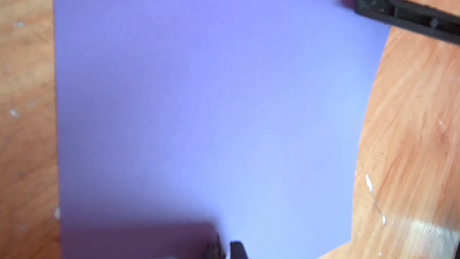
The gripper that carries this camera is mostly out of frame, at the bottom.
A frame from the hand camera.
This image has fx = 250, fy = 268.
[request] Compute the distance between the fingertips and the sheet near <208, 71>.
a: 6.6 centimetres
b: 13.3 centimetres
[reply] a
